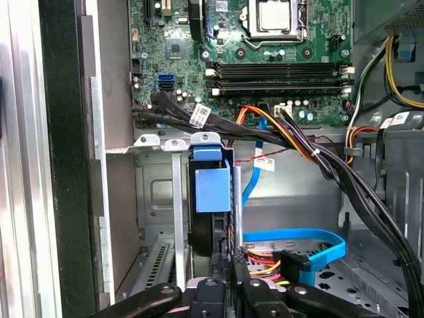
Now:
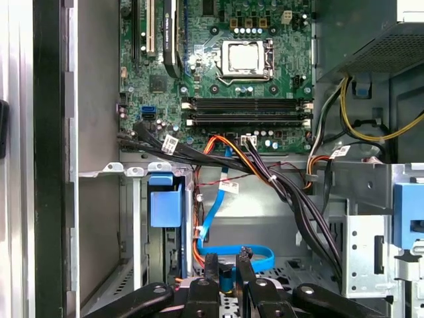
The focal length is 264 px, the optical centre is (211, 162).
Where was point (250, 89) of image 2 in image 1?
[282, 52]
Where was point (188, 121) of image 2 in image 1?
[214, 90]
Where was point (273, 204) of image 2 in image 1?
[306, 182]
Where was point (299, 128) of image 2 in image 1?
[335, 96]
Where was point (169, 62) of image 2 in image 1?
[197, 18]
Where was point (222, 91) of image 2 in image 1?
[250, 55]
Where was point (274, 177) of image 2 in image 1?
[317, 151]
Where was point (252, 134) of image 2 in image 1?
[286, 103]
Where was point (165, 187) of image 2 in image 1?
[210, 164]
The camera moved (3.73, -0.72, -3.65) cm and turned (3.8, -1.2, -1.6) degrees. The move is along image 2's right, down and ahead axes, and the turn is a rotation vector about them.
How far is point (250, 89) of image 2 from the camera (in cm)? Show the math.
In image 1: (282, 52)
Lens distortion: small
With the camera's turn undone = (282, 52) rotated by (-3.8, 1.2, 1.6) degrees = (289, 73)
Disparity in x = 289 - 250 = 39 px
Pixels from centre = 289 - 211 = 78 px
Depth = (focal length * move right - pixels from centre * move ahead) / disparity = (264 * 3.73 - 78 * (-3.65)) / 39 = (984.72 - (-284.7)) / 39 = 1269.42 / 39 = 32.5 cm
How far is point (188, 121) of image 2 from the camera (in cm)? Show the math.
In image 1: (214, 90)
Lens distortion: small
With the camera's turn undone = (214, 90) rotated by (-3.8, 1.2, 1.6) degrees = (221, 109)
Disparity in x = 221 - 188 = 33 px
Pixels from centre = 221 - 211 = 10 px
Depth = (focal length * move right - pixels from centre * move ahead) / disparity = (264 * 3.73 - 10 * (-3.65)) / 33 = (984.72 - (-36.5)) / 33 = 1021.22 / 33 = 30.9 cm
